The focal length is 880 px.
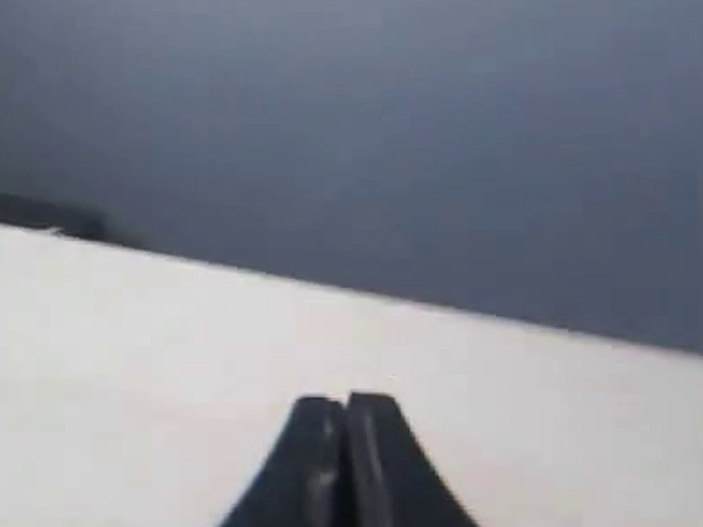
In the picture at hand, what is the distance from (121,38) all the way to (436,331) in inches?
19.31

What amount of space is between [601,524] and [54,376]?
359 millimetres

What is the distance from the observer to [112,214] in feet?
3.56

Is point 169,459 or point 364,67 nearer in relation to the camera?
point 169,459

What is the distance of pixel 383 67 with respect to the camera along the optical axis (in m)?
0.83

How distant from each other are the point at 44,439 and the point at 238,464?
123 mm

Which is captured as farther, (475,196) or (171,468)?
(475,196)

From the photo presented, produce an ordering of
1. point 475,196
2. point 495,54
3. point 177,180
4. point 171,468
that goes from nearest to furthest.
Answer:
point 171,468, point 495,54, point 475,196, point 177,180

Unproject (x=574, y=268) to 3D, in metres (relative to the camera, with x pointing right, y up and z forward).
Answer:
(0.222, -0.005, 0.886)

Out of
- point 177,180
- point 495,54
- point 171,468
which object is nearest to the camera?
point 171,468

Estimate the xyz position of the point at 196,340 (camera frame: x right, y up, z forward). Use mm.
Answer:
(-111, -55, 636)

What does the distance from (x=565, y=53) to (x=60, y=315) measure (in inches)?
18.37

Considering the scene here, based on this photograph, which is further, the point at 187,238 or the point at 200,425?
the point at 187,238

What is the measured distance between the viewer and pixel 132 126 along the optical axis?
3.229 ft

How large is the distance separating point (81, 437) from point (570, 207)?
0.50 metres

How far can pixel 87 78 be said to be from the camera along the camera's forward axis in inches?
37.91

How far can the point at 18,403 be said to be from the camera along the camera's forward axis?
0.58m

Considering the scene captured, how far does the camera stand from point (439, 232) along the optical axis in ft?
3.02

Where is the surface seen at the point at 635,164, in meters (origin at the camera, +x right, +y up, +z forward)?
(0.256, 0.090, 0.799)

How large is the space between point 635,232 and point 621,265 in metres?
0.04

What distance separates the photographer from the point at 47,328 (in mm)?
645

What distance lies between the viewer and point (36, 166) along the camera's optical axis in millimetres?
1074

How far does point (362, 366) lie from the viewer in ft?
2.02
